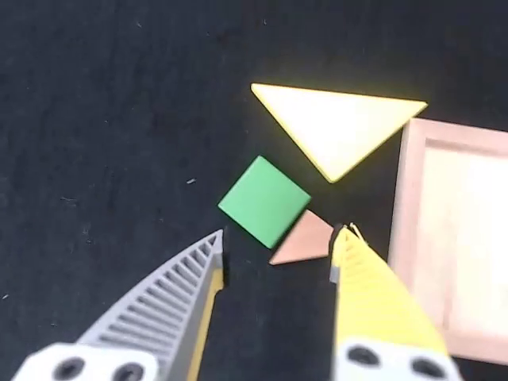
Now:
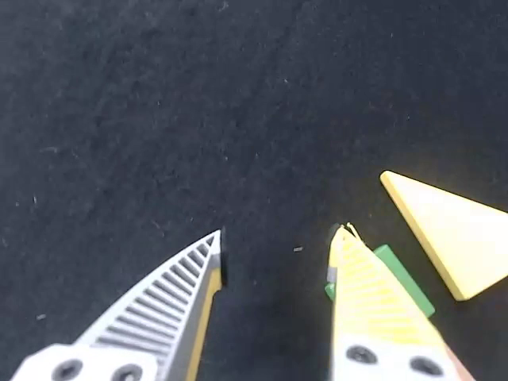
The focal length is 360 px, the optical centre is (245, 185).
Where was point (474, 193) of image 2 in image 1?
[338, 80]
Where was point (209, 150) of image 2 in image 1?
[87, 116]
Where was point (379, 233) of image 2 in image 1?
[256, 146]
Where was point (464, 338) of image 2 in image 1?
[343, 211]
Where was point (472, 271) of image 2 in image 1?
[338, 156]
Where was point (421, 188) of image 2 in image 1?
[285, 93]
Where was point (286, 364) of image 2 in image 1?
hidden
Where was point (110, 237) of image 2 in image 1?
[30, 219]
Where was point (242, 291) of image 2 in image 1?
[152, 229]
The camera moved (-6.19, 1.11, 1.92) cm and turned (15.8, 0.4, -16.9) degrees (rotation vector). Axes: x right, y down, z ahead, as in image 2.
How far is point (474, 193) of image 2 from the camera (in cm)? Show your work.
Match in image 1: (338, 80)
Lens distortion: small
Corrected for the turn = (338, 80) rotated by (-15.8, -0.4, 16.9) degrees = (344, 211)
Parallax in x = 344 - 474 = -130 px
Pixels from centre = 344 - 245 = 99 px
Depth = (focal length × move right - pixels from centre × move ahead) / parallax = (360 × (-6.19) - 99 × 1.92) / (-130) = (-2228.4 - 190.08) / (-130) = -2418.48 / (-130) = 18.6 cm
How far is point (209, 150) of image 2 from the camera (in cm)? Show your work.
Match in image 1: (87, 116)
Lens distortion: small
Corrected for the turn = (87, 116) rotated by (-15.8, -0.4, 16.9) degrees = (101, 173)
Parallax in x = 101 - 209 = -108 px
Pixels from centre = 101 - 245 = -144 px
Depth = (focal length × move right - pixels from centre × move ahead) / parallax = (360 × (-6.19) - (-144) × 1.92) / (-108) = (-2228.4 - (-276.48)) / (-108) = -1951.92 / (-108) = 18.1 cm
